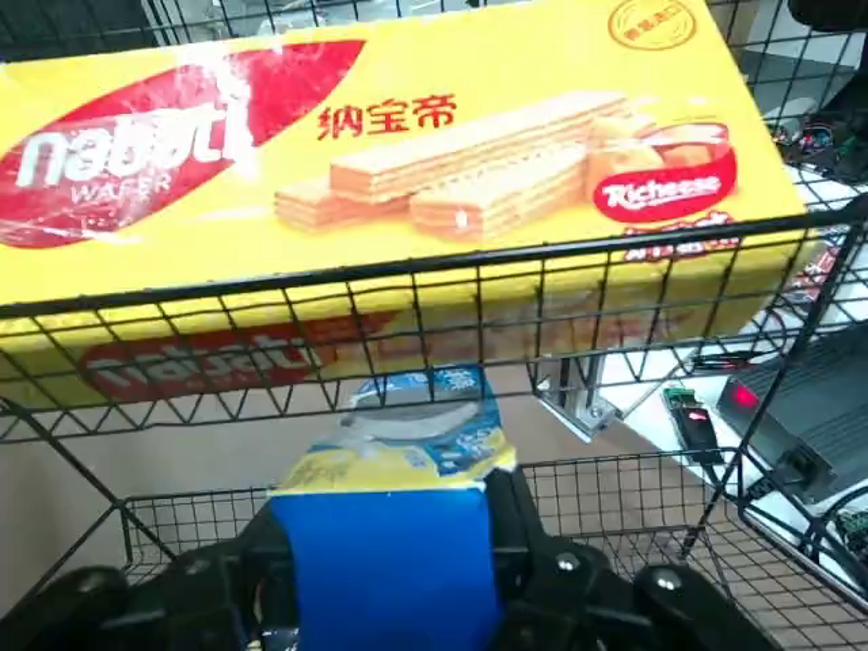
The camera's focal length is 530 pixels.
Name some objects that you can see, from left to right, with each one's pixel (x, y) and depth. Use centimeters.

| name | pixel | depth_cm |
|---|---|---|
| yellow wafer box | [133, 183] | 12.8 |
| silver metal bracket | [571, 410] | 53.4 |
| black electronic device | [693, 426] | 51.8 |
| black electronic device | [813, 433] | 45.2 |

